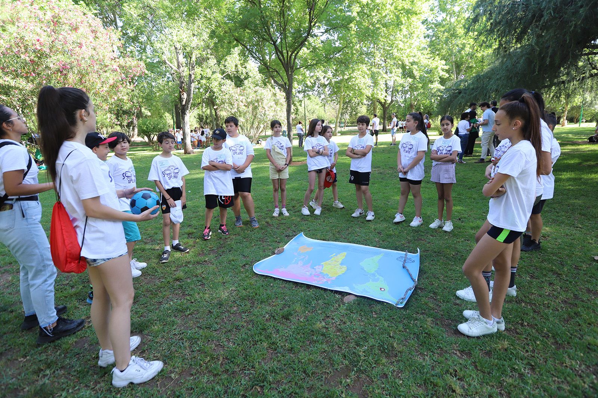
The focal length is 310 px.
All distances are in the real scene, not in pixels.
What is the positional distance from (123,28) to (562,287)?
2410cm

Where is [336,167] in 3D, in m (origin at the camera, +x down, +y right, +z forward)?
(-1.18, 1.42, 11.59)

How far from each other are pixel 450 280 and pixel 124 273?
11.1 feet

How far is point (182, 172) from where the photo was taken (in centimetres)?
446

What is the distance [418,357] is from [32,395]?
2881mm

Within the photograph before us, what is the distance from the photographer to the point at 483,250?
2.45 m

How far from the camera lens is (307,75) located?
58.7ft

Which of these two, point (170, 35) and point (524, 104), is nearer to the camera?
point (524, 104)

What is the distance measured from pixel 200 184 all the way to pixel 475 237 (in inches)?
325

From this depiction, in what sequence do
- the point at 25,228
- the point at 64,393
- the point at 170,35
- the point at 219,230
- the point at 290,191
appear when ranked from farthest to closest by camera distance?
the point at 170,35 > the point at 290,191 > the point at 219,230 > the point at 25,228 > the point at 64,393

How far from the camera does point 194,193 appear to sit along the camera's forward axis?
860 centimetres

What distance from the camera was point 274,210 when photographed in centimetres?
654

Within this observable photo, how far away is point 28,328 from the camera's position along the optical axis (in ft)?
9.70

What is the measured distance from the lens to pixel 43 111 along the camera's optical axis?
6.30 ft

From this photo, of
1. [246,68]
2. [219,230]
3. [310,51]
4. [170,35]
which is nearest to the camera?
[219,230]

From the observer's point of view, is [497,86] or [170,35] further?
[170,35]

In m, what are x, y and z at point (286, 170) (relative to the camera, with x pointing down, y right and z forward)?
(-0.59, -0.27, 6.41)

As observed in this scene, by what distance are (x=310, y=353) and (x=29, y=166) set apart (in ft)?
9.49

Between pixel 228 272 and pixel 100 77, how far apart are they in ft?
46.3

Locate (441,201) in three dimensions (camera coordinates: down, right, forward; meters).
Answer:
(0.04, 2.41, 5.20)

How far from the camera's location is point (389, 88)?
35188 millimetres

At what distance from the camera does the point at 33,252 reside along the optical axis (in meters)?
2.70

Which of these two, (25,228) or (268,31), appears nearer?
(25,228)
